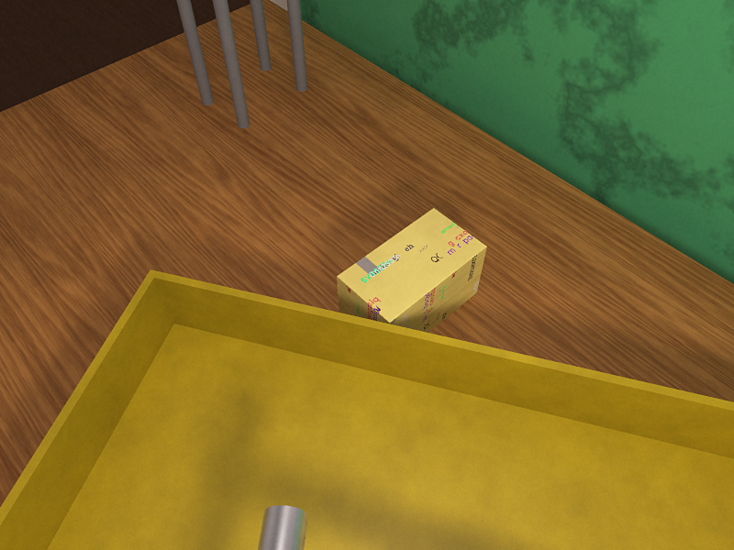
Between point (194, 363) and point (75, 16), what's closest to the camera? Point (194, 363)
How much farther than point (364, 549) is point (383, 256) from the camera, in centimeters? 9.0 cm
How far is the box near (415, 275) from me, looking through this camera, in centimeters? 55.1 cm
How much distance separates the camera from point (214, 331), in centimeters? 59.4 cm
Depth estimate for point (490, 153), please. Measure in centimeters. 76.1 cm
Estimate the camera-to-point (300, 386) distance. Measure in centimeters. 56.1 cm
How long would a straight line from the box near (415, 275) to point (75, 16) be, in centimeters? 256.8 cm
